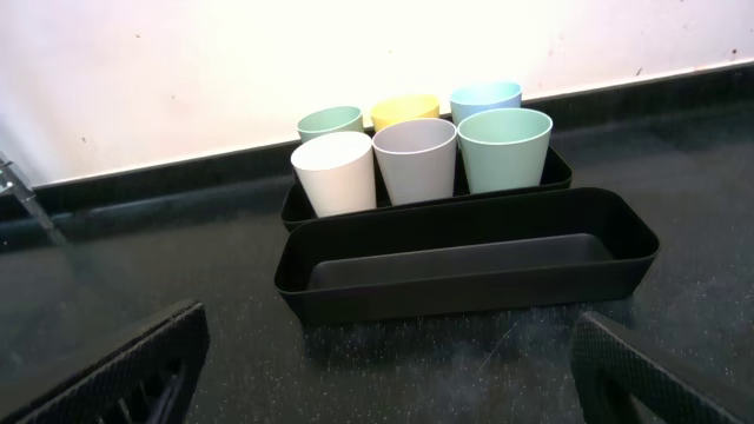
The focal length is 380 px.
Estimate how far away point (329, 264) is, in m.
0.346
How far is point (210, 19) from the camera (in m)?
0.426
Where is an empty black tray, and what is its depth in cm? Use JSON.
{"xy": [473, 293], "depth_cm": 26.4}
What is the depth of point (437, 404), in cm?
22.2
